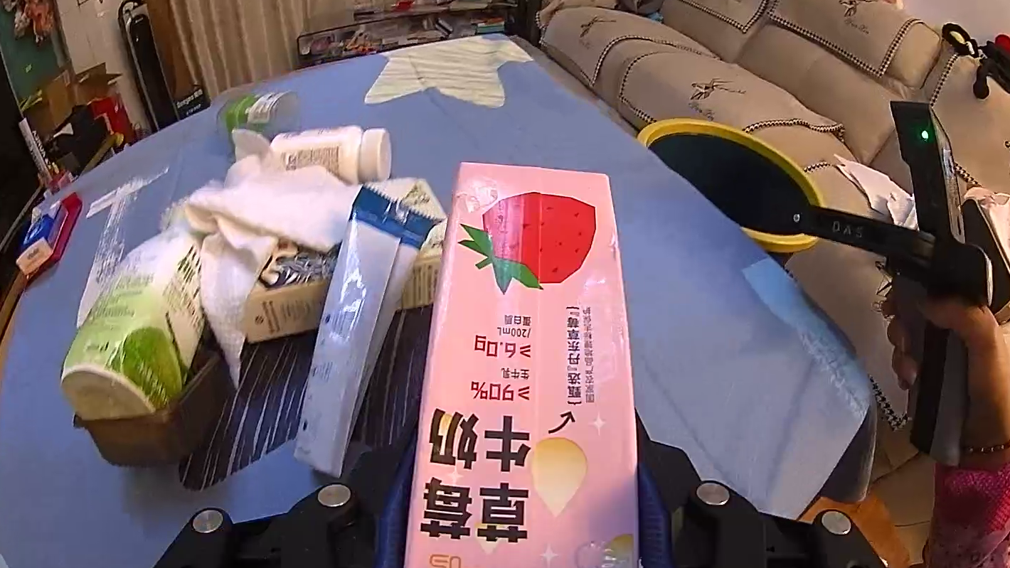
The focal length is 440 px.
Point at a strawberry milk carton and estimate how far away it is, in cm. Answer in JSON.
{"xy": [525, 502], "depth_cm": 8.4}
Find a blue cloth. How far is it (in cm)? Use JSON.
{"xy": [742, 377], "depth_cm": 20.6}
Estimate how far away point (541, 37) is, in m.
1.851
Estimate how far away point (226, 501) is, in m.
0.150
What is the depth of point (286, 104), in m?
0.315
